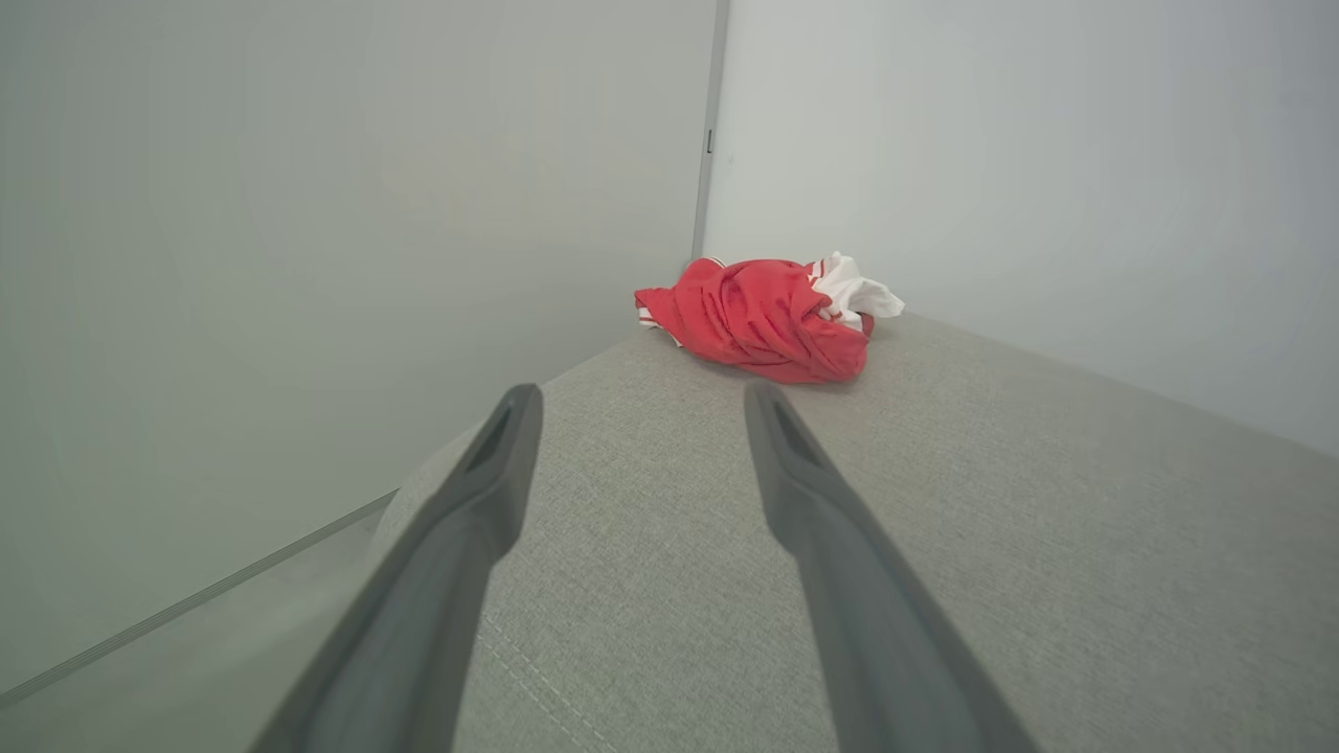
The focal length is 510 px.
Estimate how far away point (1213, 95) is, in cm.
47.9
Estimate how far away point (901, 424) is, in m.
0.337
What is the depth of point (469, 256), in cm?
57.0
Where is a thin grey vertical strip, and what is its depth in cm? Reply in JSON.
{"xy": [141, 629], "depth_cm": 42.1}
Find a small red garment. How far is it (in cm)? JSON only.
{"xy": [736, 312], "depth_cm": 37.5}
